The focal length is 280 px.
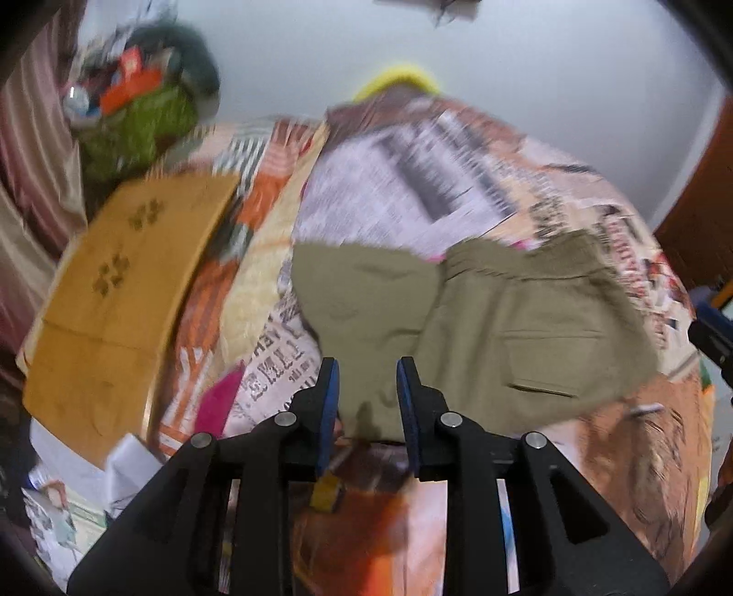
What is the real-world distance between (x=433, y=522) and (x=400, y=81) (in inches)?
52.41

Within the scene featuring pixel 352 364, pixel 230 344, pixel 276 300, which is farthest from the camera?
pixel 276 300

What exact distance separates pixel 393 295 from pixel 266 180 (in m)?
0.454

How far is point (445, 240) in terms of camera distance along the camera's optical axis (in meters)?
0.358

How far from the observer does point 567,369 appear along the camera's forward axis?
17.6 centimetres

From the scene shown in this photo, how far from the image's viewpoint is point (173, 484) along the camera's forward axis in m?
0.046

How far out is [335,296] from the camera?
0.754 ft

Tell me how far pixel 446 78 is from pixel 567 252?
1.125 metres

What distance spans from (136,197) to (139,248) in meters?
0.174

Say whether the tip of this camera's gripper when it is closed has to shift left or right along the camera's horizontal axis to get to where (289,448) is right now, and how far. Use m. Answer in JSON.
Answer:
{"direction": "left", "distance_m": 0.022}

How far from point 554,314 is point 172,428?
1.351 ft

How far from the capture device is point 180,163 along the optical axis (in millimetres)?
501

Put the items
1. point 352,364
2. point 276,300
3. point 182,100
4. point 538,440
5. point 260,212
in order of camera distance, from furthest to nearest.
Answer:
point 182,100 → point 260,212 → point 276,300 → point 352,364 → point 538,440

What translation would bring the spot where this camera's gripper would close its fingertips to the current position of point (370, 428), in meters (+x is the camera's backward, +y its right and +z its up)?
(-0.056, 0.002, -0.061)

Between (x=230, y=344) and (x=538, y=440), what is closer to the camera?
(x=538, y=440)

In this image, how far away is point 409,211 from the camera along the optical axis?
1.174 feet

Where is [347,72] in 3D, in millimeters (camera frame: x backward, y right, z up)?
(-916, -93, 946)

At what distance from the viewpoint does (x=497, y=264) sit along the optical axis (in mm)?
245

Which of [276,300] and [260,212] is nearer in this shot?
[276,300]

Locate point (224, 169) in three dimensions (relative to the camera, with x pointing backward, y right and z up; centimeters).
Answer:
(-51.4, -31.7, 27.6)

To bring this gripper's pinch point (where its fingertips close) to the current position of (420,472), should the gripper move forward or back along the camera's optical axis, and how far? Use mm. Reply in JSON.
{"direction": "back", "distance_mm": 65}

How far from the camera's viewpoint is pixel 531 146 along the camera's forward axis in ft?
1.464

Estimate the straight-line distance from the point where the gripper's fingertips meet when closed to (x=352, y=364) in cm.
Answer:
7.7

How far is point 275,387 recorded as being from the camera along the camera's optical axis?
0.600ft

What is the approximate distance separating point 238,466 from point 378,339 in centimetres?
15.9

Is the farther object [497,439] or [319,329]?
[319,329]

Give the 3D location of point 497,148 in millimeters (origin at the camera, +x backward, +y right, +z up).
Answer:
(-401, 222, 254)
